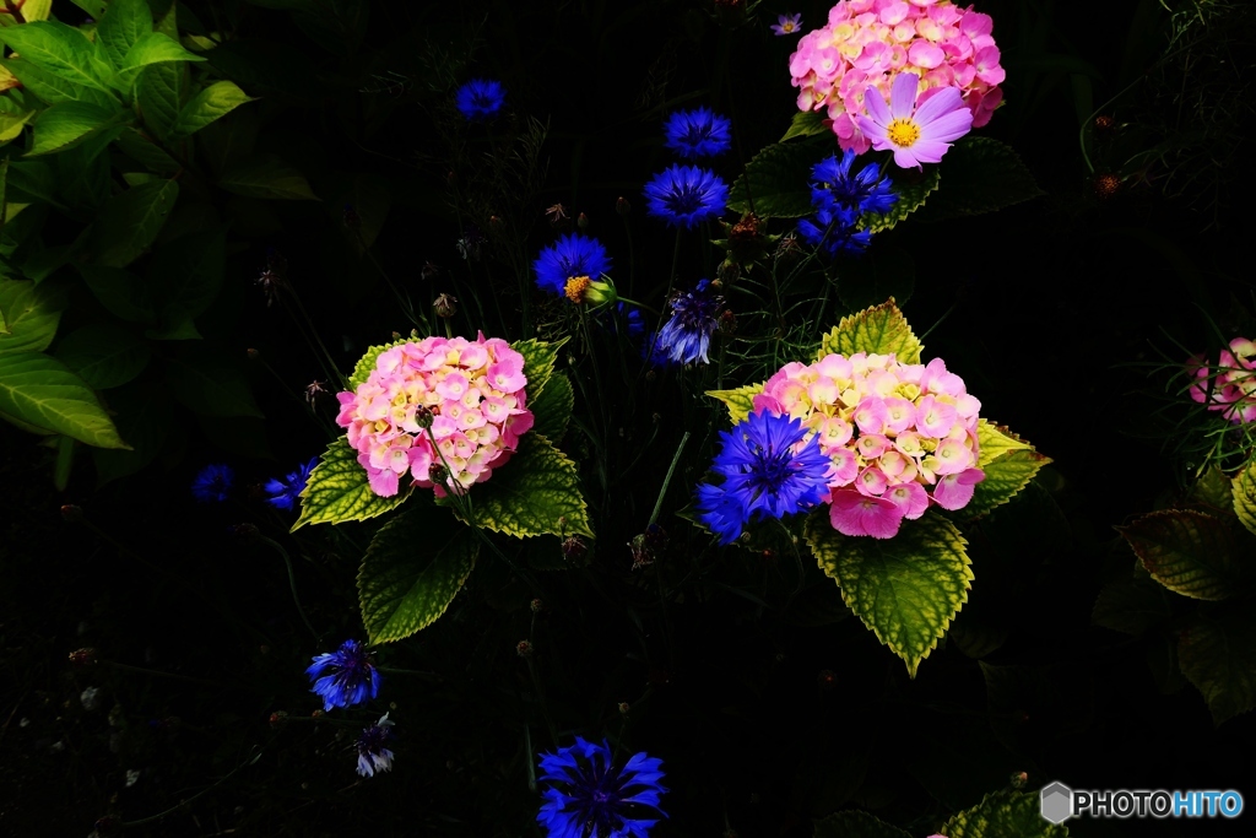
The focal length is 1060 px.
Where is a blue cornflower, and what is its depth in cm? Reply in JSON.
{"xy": [763, 474], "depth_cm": 54.2}
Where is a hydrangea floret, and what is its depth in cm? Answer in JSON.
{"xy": [883, 434], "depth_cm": 56.5}
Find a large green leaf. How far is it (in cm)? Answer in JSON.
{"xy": [898, 579], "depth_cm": 56.6}
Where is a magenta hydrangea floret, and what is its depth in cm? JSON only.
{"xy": [438, 414], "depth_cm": 64.2}
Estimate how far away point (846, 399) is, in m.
0.579
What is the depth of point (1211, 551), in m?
0.623
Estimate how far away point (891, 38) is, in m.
0.755
